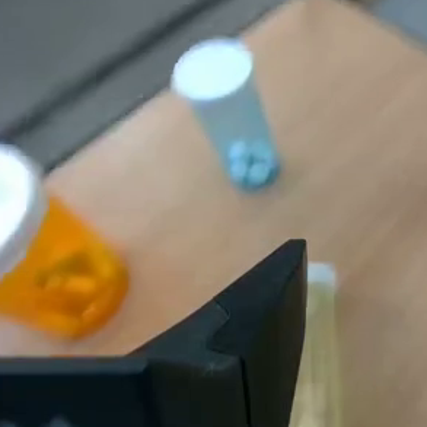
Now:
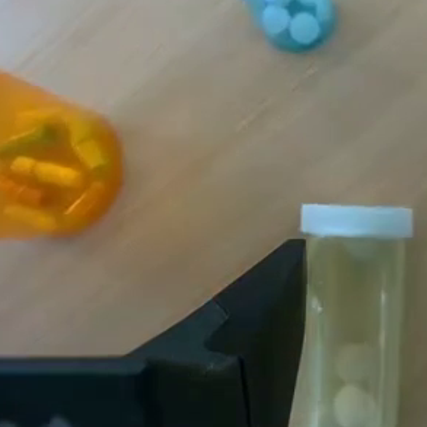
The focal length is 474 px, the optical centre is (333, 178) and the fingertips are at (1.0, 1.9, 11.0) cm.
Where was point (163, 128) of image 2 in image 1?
[158, 254]
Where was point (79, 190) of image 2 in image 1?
[93, 297]
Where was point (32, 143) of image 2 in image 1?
[63, 267]
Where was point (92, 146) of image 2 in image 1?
[106, 267]
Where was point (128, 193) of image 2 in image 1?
[129, 302]
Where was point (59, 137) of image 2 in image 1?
[82, 262]
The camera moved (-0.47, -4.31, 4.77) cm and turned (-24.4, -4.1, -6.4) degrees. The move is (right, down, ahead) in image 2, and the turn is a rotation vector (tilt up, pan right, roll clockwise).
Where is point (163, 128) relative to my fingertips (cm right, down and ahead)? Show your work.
Match in image 1: (158, 254)
Lens distortion: small
Corrected for the turn = (158, 254) rotated by (24.4, 4.1, 6.4) degrees = (195, 31)
Shift in y = 31 - 128 = -97 px
Pixels from centre = 31 - 178 = -147 px
Depth = (focal length * move down - pixels from centre * move ahead) / shift = (474 * (-4.31) - (-147) * 4.77) / (-97) = (-2042.94 - (-701.19)) / (-97) = -1341.75 / (-97) = 13.8 cm
Right of the camera = (x - centre x) * depth / focal length = (163 - 333) * 13.8 / 474 = -4.9 cm
Down from the camera = (y - centre y) * depth / focal length = (128 - 178) * 13.8 / 474 = -1.5 cm
Offset = (right, down, depth) - fingertips = (-4.9, -1.5, 13.8) - (1.0, 1.9, 11.0) = (-5.9, -3.4, 2.8) cm
Would the fingertips close on that exact spot? no
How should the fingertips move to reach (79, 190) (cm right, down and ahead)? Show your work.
Match in image 1: (93, 297)
Lens distortion: small
Corrected for the turn = (93, 297) rotated by (24.4, 4.1, 6.4) degrees = (135, 67)
Shift in y = 67 - 190 = -123 px
Pixels from centre = 67 - 178 = -111 px
Depth = (focal length * move down - pixels from centre * move ahead) / shift = (474 * (-4.31) - (-111) * 4.77) / (-123) = (-2042.94 - (-529.47)) / (-123) = -1513.47 / (-123) = 12.3 cm
Right of the camera = (x - centre x) * depth / focal length = (79 - 333) * 12.3 / 474 = -6.6 cm
Down from the camera = (y - centre y) * depth / focal length = (190 - 178) * 12.3 / 474 = 0.3 cm
Offset = (right, down, depth) - fingertips = (-6.6, 0.3, 12.3) - (1.0, 1.9, 11.0) = (-7.6, -1.6, 1.3) cm
Would the fingertips close on that exact spot? no
